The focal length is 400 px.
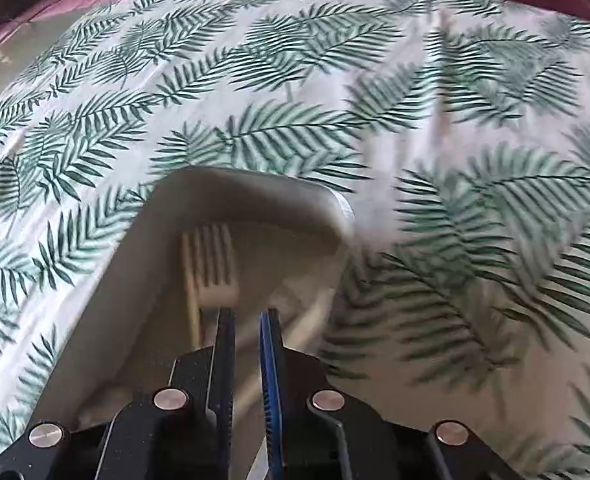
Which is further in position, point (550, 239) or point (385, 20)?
point (385, 20)

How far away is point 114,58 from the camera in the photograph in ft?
1.450

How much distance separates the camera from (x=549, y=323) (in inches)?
8.09

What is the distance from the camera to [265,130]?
32.3 centimetres

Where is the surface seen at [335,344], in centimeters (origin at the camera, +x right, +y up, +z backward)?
(2.4, -5.9, -22.1)

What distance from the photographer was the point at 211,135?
0.328 m

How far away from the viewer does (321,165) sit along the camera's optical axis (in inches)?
11.46

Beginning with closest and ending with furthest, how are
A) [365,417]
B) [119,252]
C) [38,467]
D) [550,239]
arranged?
[38,467], [365,417], [119,252], [550,239]

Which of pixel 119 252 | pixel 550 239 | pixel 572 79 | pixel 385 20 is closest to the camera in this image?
pixel 119 252

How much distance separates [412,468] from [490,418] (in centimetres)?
15.1

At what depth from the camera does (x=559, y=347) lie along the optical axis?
197 millimetres

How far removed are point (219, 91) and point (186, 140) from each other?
0.068m

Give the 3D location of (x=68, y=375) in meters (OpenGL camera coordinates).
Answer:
(-0.120, -0.075, -0.181)

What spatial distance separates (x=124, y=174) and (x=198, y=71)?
15.0cm

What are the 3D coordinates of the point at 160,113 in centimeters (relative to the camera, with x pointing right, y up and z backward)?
(-12.9, 12.3, -35.7)

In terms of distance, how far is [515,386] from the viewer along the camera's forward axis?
0.191 m

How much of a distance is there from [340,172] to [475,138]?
0.383ft

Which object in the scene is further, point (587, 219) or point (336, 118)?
point (336, 118)

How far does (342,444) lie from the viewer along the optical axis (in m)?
0.070

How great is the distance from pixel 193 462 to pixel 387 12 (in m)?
0.483

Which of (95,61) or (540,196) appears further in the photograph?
(95,61)

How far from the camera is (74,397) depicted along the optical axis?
18.6 centimetres

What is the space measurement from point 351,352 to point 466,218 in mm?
118
